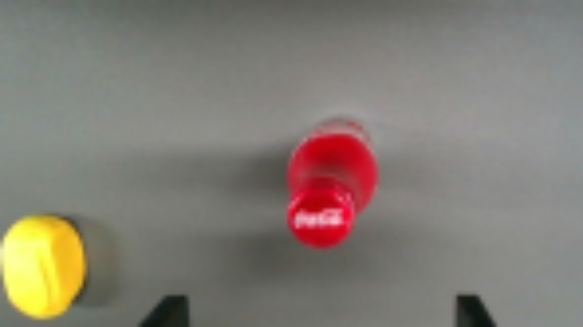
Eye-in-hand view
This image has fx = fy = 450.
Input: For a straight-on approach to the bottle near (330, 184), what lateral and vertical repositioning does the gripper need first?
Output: 0.4 cm to the right, then 3.6 cm up.
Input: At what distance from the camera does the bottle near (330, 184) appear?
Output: 17.9 cm.
